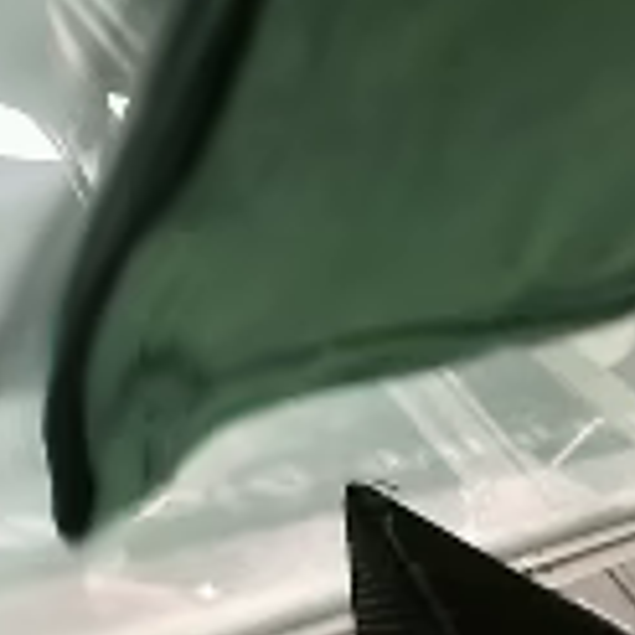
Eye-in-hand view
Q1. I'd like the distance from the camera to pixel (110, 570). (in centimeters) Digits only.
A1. 26.6

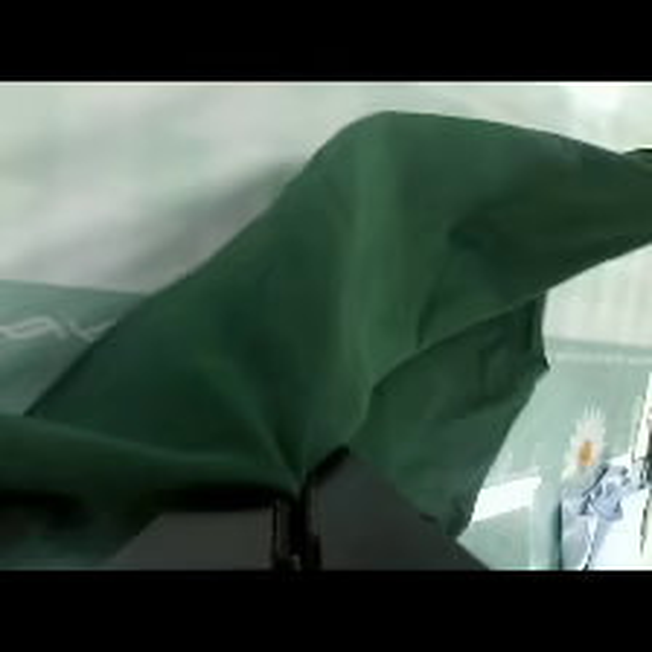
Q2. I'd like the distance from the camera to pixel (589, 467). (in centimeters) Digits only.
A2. 81.2

